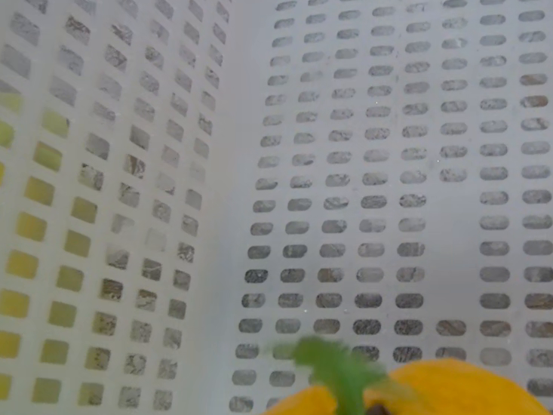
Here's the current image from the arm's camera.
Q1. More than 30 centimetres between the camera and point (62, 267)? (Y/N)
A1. N

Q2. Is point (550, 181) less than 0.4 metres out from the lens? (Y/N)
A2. Y

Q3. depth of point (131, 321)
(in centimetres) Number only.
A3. 19.0

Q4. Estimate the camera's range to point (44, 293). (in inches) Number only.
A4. 6.6

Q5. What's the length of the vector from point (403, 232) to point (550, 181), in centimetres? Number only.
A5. 6.0

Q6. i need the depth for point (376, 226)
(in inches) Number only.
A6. 8.1

